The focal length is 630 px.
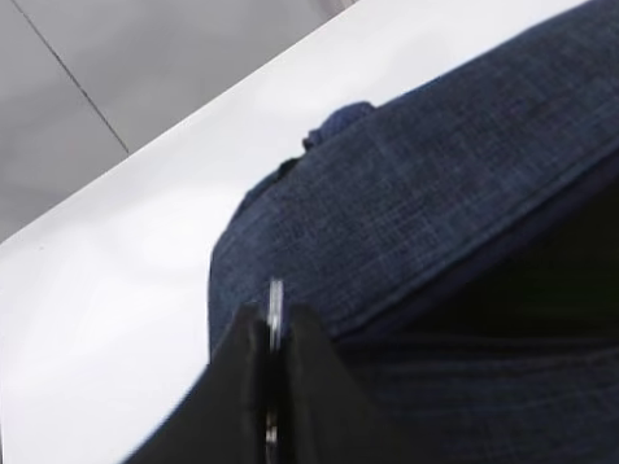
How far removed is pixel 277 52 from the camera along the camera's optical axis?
44.31 inches

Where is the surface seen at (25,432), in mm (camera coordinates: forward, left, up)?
(452, 203, -143)

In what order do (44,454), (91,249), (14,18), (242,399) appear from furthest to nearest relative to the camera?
(14,18), (91,249), (44,454), (242,399)

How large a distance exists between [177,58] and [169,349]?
0.73 metres

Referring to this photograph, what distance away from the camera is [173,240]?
544 millimetres

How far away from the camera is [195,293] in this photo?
481mm

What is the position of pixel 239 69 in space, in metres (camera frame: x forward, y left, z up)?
(1.117, 0.124, 0.289)

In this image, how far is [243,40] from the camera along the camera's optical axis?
1090 mm

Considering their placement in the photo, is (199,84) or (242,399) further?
(199,84)

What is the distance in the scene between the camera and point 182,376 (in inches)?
16.80

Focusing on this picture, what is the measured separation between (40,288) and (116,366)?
0.15m

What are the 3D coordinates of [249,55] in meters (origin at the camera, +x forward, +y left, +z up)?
(1.110, 0.105, 0.312)

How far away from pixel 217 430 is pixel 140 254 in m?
0.48

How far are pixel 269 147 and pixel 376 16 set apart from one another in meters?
0.21

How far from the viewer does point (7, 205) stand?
3.583ft

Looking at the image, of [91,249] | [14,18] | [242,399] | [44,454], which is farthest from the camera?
[14,18]

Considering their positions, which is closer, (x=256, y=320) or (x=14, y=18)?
(x=256, y=320)

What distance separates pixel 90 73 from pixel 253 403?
1040 mm

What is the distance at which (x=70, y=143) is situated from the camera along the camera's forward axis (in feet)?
3.54

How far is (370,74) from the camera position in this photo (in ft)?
2.00

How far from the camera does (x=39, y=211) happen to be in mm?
1125

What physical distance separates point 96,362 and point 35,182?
2.369ft

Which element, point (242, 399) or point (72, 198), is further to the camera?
point (72, 198)
